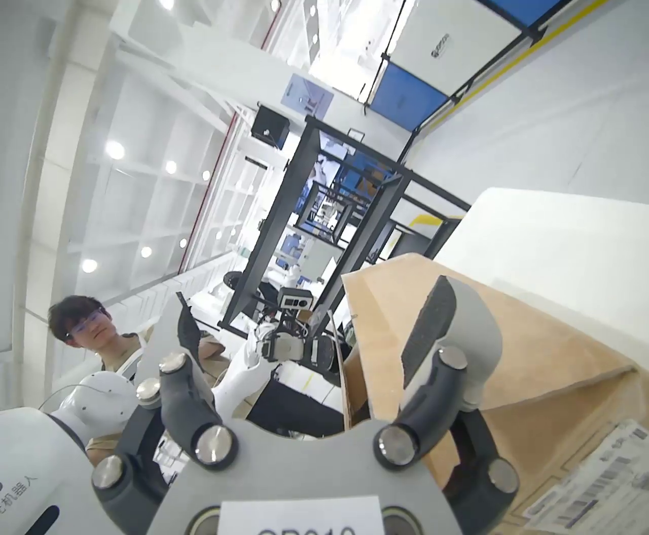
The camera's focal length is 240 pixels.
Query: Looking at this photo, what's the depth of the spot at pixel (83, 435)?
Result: 43.7 cm
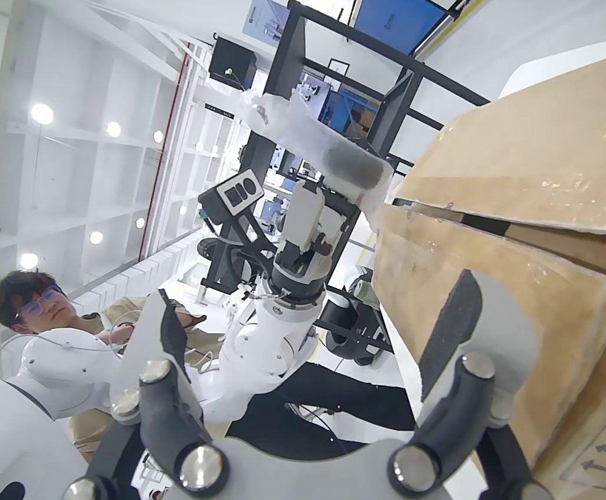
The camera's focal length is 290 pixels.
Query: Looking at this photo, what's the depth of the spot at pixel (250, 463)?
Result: 5.8 cm
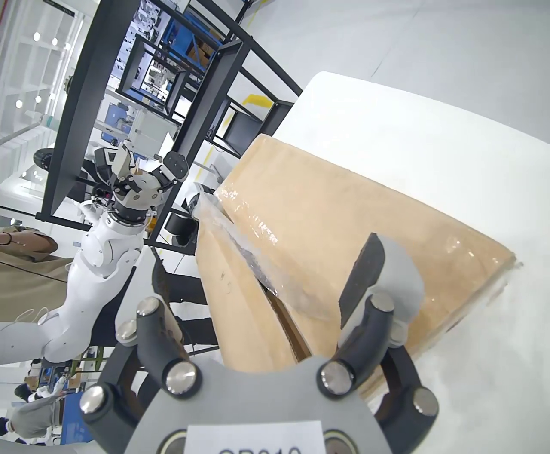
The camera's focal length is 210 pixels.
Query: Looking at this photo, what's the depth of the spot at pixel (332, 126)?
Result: 41.6 cm
